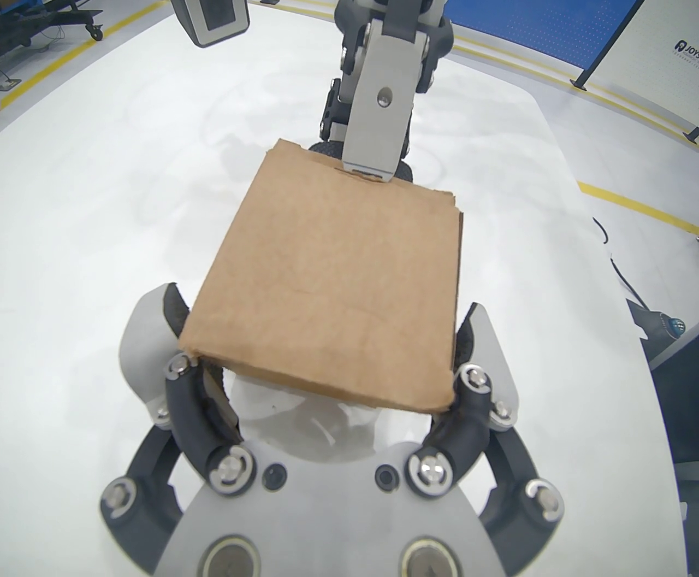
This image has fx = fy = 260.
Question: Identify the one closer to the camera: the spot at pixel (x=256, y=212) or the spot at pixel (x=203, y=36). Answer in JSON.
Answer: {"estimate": "spot at pixel (x=256, y=212)"}

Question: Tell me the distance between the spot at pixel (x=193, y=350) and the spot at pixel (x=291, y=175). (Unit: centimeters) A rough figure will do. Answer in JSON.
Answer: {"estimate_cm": 7}

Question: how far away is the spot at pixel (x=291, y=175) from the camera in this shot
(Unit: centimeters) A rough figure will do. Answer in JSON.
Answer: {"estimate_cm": 11}

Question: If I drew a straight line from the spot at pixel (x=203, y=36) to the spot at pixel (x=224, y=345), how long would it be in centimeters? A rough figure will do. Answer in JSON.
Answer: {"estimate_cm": 17}

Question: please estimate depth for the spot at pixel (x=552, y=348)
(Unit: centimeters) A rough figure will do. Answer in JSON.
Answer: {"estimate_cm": 19}

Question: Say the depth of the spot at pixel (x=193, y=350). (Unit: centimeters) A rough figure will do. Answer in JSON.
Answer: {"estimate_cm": 8}

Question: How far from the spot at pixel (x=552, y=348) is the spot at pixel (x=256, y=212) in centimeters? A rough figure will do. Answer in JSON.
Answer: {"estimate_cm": 22}

